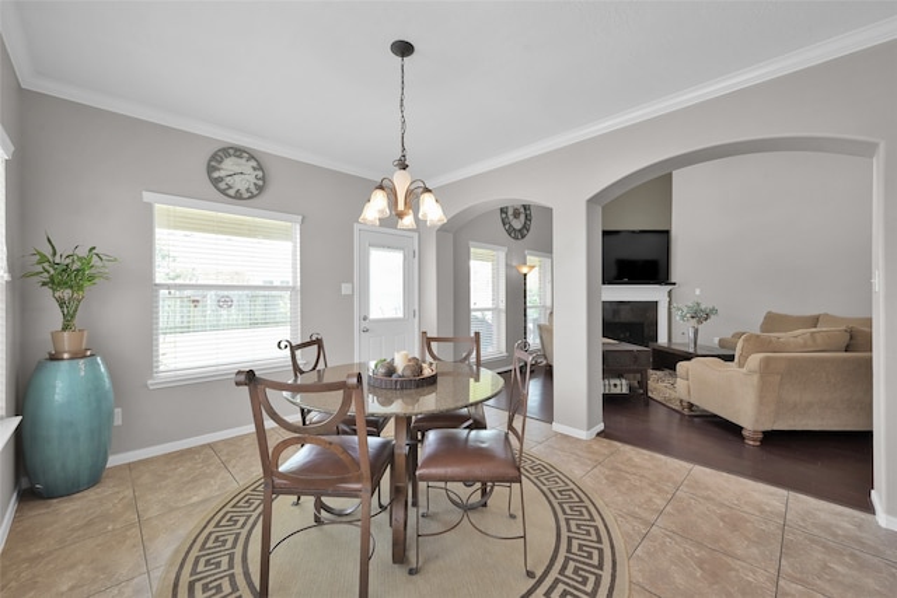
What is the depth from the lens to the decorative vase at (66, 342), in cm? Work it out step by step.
Edge pixels: (51, 343), (86, 343)
Physical size across the view ~ 21.5 cm
Apparent size = 86 - 51 = 35 px
Focal length ~ 370 px
Depth = focal length * physical size / apparent size = 370 * 21.5 / 35 = 227.3 cm
